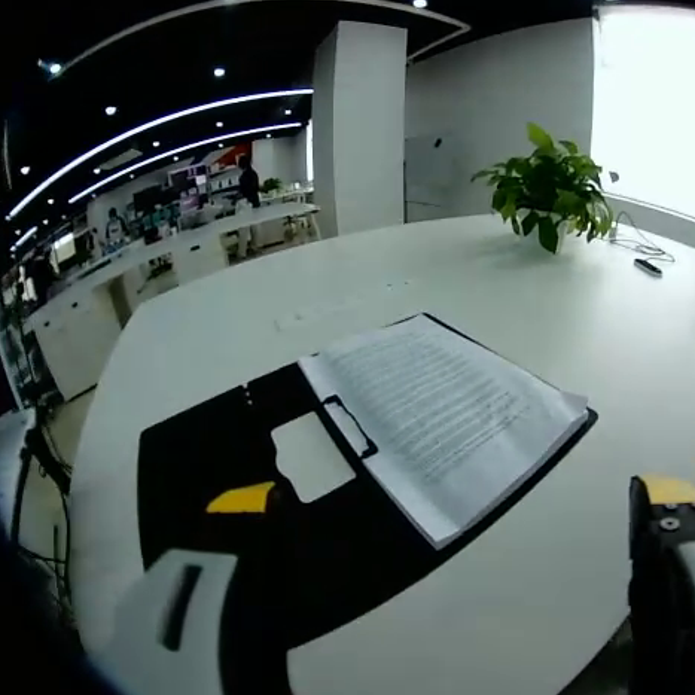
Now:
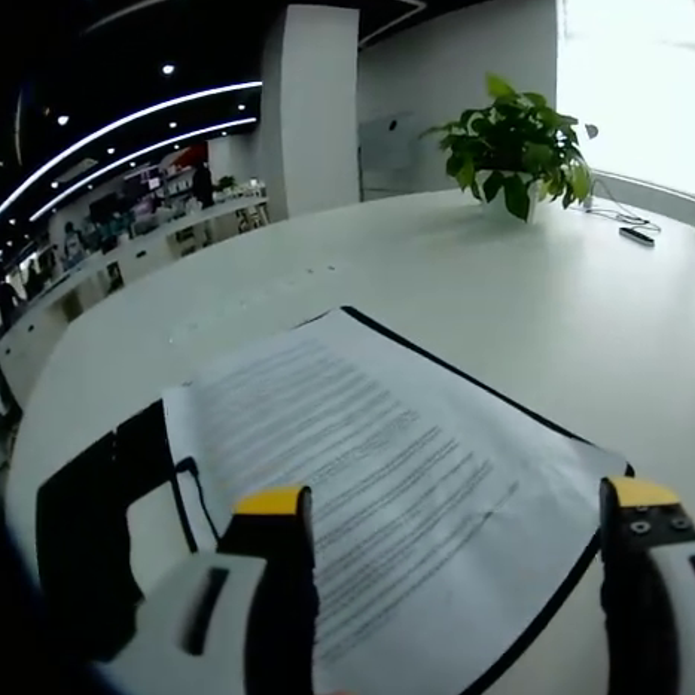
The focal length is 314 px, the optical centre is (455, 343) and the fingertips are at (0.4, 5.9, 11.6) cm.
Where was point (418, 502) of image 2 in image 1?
[482, 409]
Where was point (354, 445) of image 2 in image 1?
[449, 385]
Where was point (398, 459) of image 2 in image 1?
[472, 392]
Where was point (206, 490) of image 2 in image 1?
[353, 411]
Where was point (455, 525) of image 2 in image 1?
[500, 419]
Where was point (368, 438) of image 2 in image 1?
[455, 382]
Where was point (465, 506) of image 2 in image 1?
[504, 412]
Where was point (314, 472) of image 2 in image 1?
[427, 397]
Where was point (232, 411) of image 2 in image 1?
[364, 370]
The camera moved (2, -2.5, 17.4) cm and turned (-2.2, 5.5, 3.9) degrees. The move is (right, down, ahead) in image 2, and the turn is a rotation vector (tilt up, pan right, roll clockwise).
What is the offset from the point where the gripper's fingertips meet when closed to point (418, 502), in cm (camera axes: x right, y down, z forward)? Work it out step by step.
Match in image 1: (482, 409)
Lens distortion: too large to triangulate
Estimated depth ≈ 14.1 cm
Right of the camera ≈ -1.8 cm
Down from the camera ≈ 7.9 cm
Offset = (right, down, depth) − fingertips = (-1.8, 7.9, 14.1) − (0.4, 5.9, 11.6) = (-2.2, 2.0, 2.5) cm
Is that point where the fingertips would close? no
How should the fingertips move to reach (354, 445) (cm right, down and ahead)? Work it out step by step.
Match in image 1: (449, 385)
Lens distortion: too large to triangulate
Estimated depth ≈ 16.9 cm
Right of the camera ≈ -5.9 cm
Down from the camera ≈ 6.0 cm
Offset = (right, down, depth) − fingertips = (-5.9, 6.0, 16.9) − (0.4, 5.9, 11.6) = (-6.3, 0.1, 5.3) cm
Is that point where the fingertips would close? no
